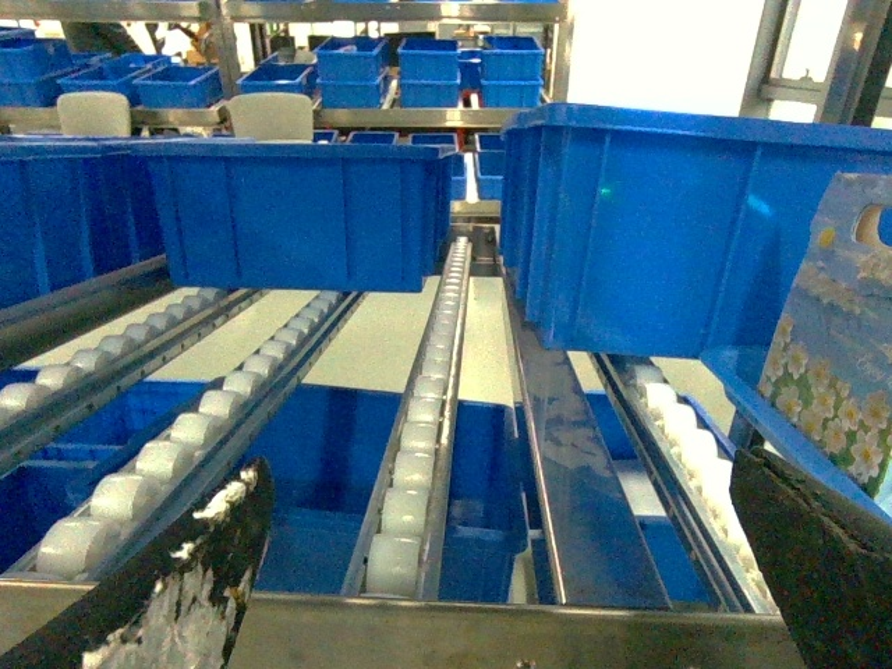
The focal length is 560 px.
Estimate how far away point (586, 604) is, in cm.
21.7
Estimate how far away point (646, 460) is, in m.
0.373
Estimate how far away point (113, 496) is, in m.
0.289
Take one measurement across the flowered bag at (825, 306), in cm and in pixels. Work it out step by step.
Actual span: about 14.8 cm
Edges: (825, 191), (825, 455)
Span in pixels = 455 - 191 = 264 px
